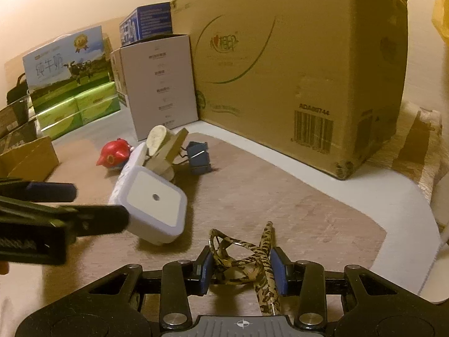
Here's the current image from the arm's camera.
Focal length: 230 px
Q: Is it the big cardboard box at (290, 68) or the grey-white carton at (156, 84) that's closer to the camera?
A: big cardboard box
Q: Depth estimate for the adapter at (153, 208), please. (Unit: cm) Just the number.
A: 18.5
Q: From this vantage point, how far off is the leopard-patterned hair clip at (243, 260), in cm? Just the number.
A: 13.5
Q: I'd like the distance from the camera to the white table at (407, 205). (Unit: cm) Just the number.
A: 21.9
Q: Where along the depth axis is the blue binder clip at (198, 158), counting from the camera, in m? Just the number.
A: 0.277
